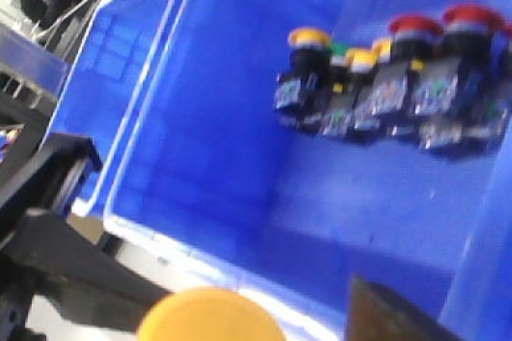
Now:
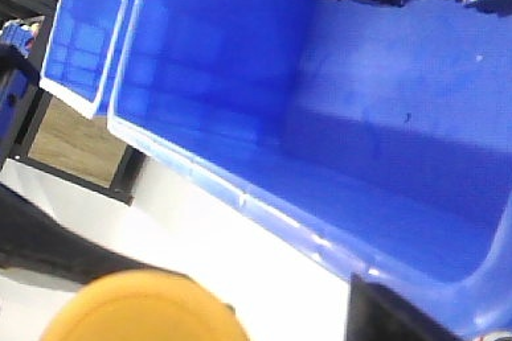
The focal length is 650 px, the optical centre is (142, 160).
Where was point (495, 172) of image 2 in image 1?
[443, 286]
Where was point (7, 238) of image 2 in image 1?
[88, 272]
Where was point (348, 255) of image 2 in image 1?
[330, 328]
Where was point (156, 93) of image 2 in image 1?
[149, 198]
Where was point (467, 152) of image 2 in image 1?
[420, 273]
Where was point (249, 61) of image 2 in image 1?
[232, 180]
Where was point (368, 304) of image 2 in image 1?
on the gripper
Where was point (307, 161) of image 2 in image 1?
[279, 274]
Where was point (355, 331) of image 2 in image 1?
on the gripper
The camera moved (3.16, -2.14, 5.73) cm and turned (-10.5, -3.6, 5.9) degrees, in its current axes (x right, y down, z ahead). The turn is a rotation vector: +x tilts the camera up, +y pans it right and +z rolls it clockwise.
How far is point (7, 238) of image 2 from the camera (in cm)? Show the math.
Same point in image 1: (88, 272)
Lens distortion: small
Without the rotation = (88, 272) rotated by (10.5, 3.6, -5.9) degrees = (135, 155)
Disparity in x = 135 - 7 = 128 px
Pixels from centre = 135 - 142 = -7 px
Depth = (focal length × move right - pixels from centre × move ahead) / disparity = (650 × 3.16 - (-7) × 5.73) / 128 = (2054 - (-40.11)) / 128 = 2094.11 / 128 = 16.4 cm
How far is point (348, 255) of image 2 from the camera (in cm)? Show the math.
Same point in image 1: (330, 328)
Lens distortion: small
Without the rotation = (330, 328) rotated by (10.5, 3.6, -5.9) degrees = (380, 186)
Disparity in y = 186 - 255 = -69 px
Pixels from centre = 186 - 160 = 26 px
Depth = (focal length × move down - pixels from centre × move ahead) / disparity = (650 × (-2.14) - 26 × 5.73) / (-69) = (-1391 - 148.98) / (-69) = -1539.98 / (-69) = 22.3 cm
